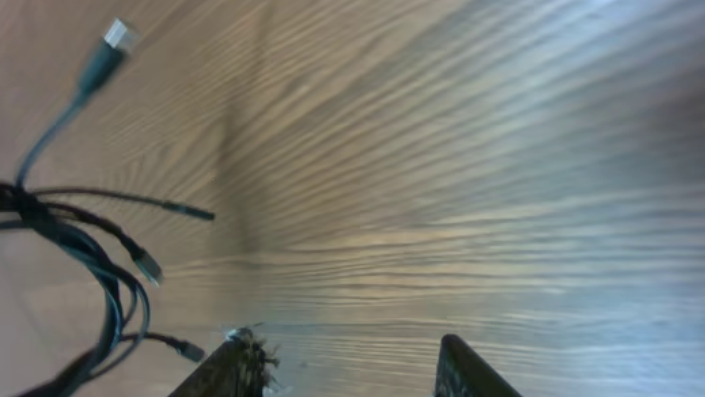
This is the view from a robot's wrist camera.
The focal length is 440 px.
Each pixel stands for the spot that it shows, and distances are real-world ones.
(1) Tell me the distance between point (x=671, y=133) and point (x=215, y=313).
Solution: approximately 16.8 inches
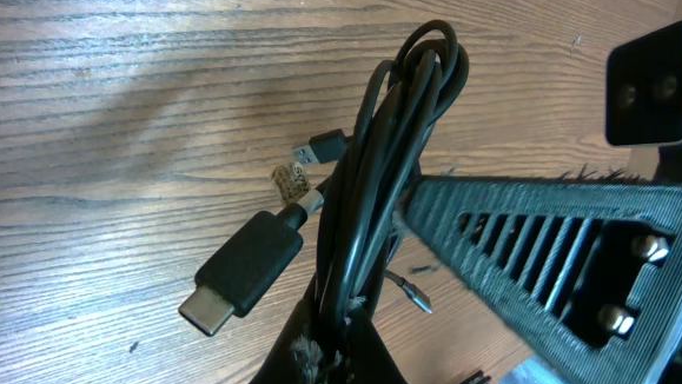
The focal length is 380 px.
(2) Tell me the distance between point (x=616, y=133) and point (x=450, y=276).
Solution: approximately 13.3 inches
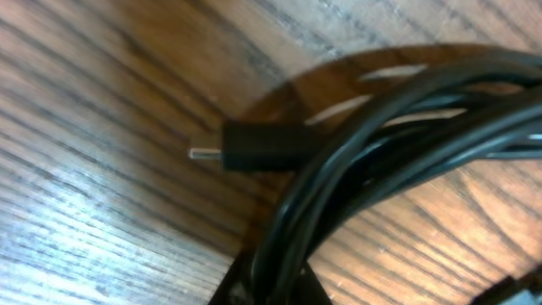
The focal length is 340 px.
(3) Tell me the distance between point (x=75, y=86) and point (x=454, y=282).
Solution: approximately 5.1 inches
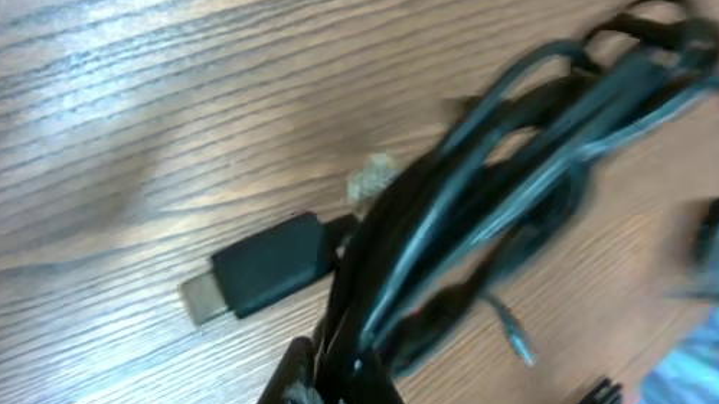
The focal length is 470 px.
(4) Tell me the distance between point (x=30, y=107) and point (x=203, y=348).
Solution: approximately 6.0 inches
